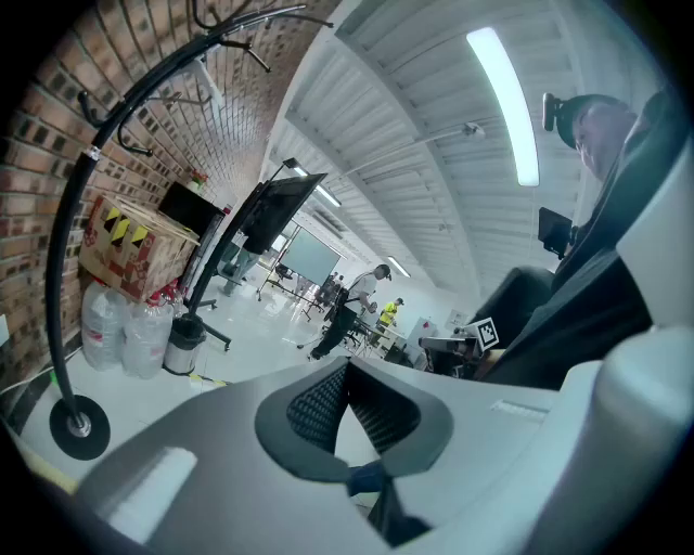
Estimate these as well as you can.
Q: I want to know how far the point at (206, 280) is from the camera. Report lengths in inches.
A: Maybe 45.1 in.
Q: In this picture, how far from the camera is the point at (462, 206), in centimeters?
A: 195.9 cm from the camera.
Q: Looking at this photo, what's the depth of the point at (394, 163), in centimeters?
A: Its depth is about 201.6 cm.
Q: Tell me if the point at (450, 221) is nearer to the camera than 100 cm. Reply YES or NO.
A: NO
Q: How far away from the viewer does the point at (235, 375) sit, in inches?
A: About 41.5 in.
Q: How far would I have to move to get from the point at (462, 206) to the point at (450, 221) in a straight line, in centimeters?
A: It comes to 45.1 cm.
